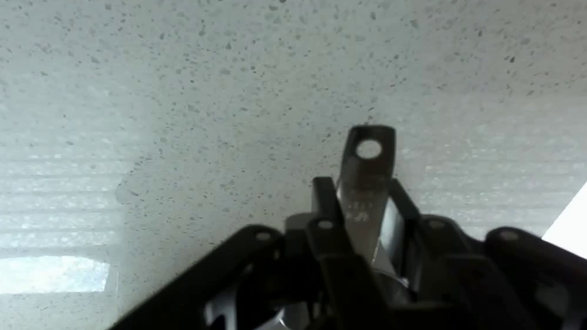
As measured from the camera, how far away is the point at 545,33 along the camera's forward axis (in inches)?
9.90

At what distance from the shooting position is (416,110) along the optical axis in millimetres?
285

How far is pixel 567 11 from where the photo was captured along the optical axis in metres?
0.242

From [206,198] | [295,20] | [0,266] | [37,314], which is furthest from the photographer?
[37,314]

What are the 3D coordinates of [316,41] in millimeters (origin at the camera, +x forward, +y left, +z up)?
(242, -12, 70)

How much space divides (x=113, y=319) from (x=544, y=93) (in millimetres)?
441

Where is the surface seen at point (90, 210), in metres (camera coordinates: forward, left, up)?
(0.324, 0.156, -0.035)

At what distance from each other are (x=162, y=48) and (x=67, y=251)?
0.219m

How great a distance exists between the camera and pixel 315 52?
24.8 centimetres

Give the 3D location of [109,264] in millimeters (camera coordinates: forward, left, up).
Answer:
(376, 164, -89)

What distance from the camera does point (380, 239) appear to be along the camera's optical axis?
0.169 metres

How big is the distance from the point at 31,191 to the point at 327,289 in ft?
0.950

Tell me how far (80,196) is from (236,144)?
0.414 feet

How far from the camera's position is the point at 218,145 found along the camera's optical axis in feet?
0.953

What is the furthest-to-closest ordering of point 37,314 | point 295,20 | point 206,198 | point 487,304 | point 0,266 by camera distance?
1. point 37,314
2. point 0,266
3. point 206,198
4. point 295,20
5. point 487,304

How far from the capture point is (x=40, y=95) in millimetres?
249

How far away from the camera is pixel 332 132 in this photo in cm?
29.2

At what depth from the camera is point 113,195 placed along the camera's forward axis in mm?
315

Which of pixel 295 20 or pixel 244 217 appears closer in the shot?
pixel 295 20

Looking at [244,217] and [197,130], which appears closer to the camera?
[197,130]

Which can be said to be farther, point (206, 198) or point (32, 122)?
point (206, 198)

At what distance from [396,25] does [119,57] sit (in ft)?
0.511

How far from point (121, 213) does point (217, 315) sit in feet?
0.864
